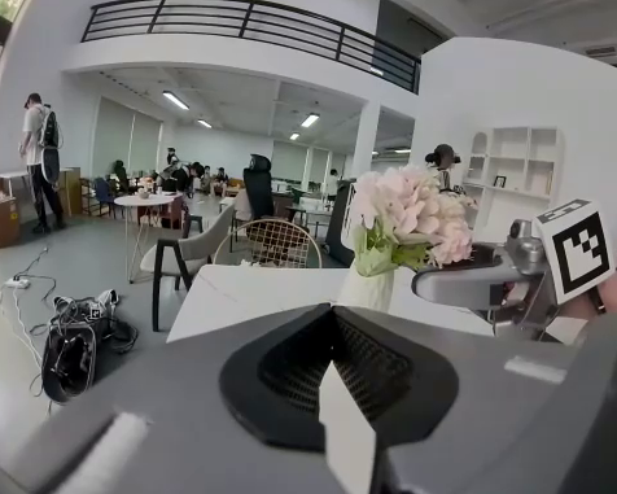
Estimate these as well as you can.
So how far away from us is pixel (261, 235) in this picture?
5.8ft
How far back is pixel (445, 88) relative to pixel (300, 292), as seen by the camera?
4.7ft
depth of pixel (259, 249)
6.2ft
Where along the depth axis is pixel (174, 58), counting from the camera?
5.5ft
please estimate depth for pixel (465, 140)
6.0ft
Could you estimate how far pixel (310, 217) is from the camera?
10.6ft
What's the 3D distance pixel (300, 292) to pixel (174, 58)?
11.2ft
